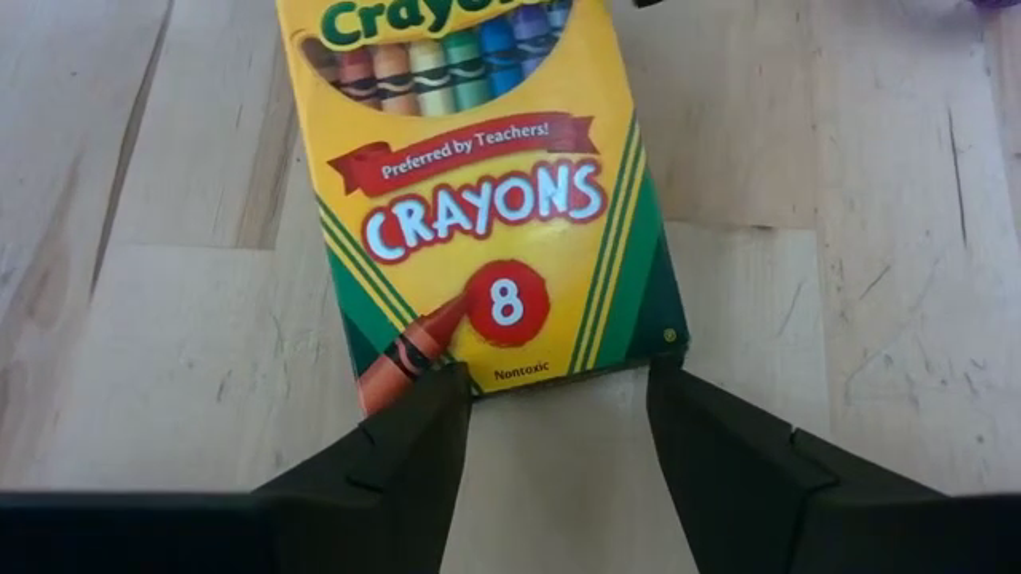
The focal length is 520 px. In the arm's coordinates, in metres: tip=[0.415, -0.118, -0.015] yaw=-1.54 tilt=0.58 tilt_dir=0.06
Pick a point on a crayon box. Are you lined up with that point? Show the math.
Crayon box: pixel (484, 182)
Going straight down, the gripper lands at: (562, 381)
Gap right in the image ≈ -0.015 m
Gap up in the image ≈ 0.037 m
Image right, in the arm's axes = (cos(yaw), sin(yaw)) = (cos(-1.54), sin(-1.54)) = (0.031, -1.000)
Image up, in the arm's axes = (-sin(yaw), cos(yaw)) = (1.000, 0.031)
Move = gap right × image right + gap up × image up = -0.015 × (0.031, -1.000) + 0.037 × (1.000, 0.031) = (0.037, 0.016) m
Target = tip + move = (0.415, -0.118) + (0.037, 0.016) = (0.452, -0.102) m
Distance to move = √(0.037² + 0.016²) = 0.040 m
Lined up (within 0.02 m)? 0.040 ≥ 0.02, so no
